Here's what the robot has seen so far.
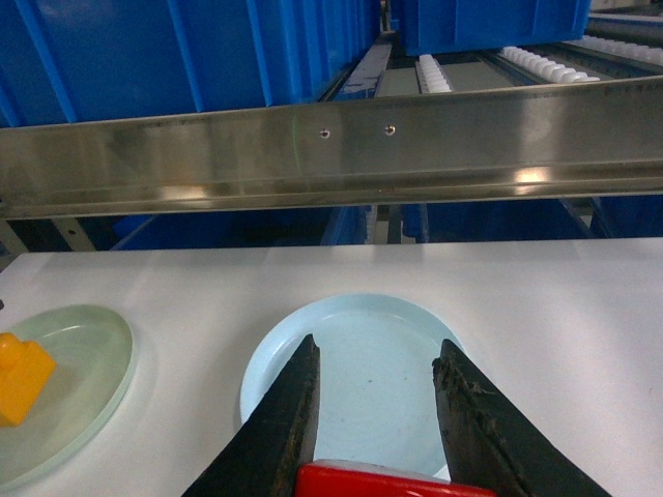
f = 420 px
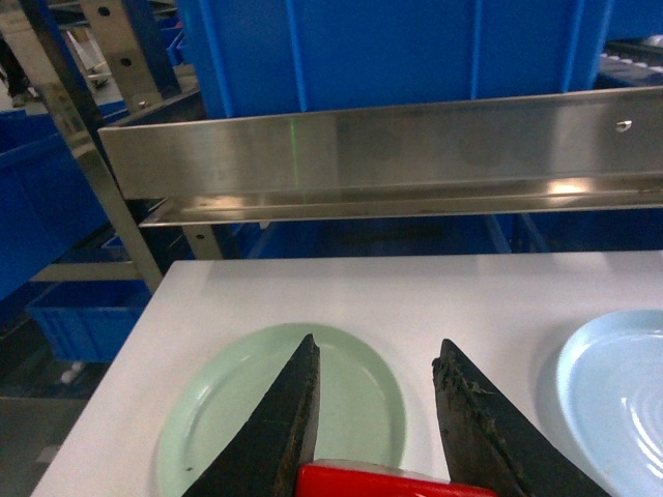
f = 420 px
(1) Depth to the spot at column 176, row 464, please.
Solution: Roughly 29 centimetres.
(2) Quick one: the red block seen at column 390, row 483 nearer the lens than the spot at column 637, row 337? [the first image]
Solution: Yes
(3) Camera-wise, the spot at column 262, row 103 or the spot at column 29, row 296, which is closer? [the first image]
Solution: The closer one is the spot at column 262, row 103.
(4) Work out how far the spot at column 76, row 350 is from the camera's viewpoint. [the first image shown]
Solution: Around 41 centimetres.
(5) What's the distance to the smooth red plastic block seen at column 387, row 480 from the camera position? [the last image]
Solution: Approximately 6 centimetres.
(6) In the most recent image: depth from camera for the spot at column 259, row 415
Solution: About 7 centimetres.
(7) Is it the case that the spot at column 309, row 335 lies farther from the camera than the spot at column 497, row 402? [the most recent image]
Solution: Yes
